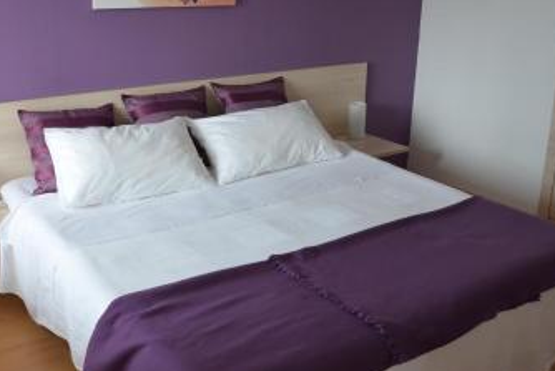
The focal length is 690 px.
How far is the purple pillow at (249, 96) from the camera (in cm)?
342.2
